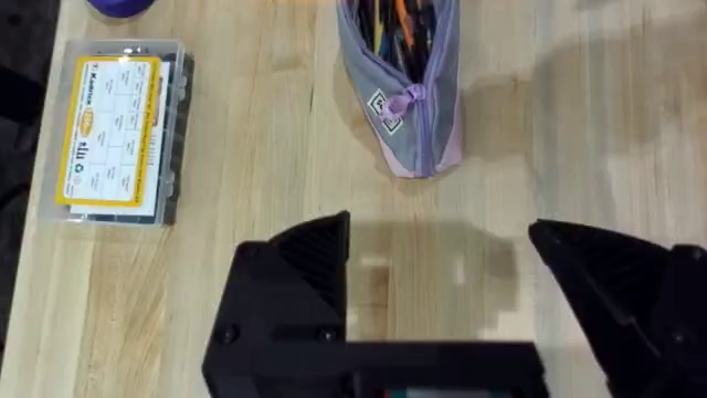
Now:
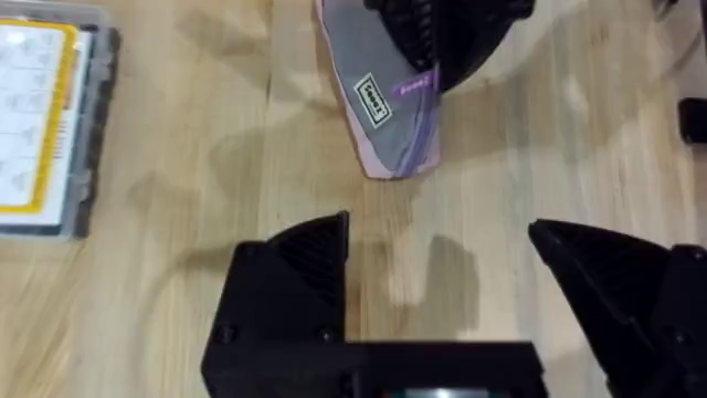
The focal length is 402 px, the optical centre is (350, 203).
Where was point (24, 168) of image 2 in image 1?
[128, 173]
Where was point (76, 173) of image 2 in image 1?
[164, 175]
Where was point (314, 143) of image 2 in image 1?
[350, 144]
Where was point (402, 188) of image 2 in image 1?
[427, 184]
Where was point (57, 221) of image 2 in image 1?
[152, 213]
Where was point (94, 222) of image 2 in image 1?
[179, 213]
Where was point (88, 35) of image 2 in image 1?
[168, 64]
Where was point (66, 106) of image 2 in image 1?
[155, 123]
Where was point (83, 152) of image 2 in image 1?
[168, 158]
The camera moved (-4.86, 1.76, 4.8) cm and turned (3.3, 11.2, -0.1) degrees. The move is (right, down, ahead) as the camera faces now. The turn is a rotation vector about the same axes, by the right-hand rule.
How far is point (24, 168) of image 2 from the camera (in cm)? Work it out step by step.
Same point in image 1: (128, 173)
Lens distortion: small
With the camera's turn undone = (128, 173) rotated by (-3.3, -11.2, 0.1) degrees = (12, 193)
Disparity in y = 193 - 168 = 25 px
Pixels from centre = 193 - 203 = -10 px
Depth = (focal length * move down - pixels from centre * move ahead) / disparity = (402 * 1.76 - (-10) * 4.8) / 25 = (707.52 - (-48)) / 25 = 755.52 / 25 = 30.2 cm
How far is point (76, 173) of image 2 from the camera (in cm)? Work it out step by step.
Same point in image 1: (164, 175)
Lens distortion: small
With the camera's turn undone = (164, 175) rotated by (-3.3, -11.2, 0.1) degrees = (58, 196)
Disparity in y = 196 - 173 = 23 px
Pixels from centre = 196 - 203 = -7 px
Depth = (focal length * move down - pixels from centre * move ahead) / disparity = (402 * 1.76 - (-7) * 4.8) / 23 = (707.52 - (-33.6)) / 23 = 741.12 / 23 = 32.2 cm
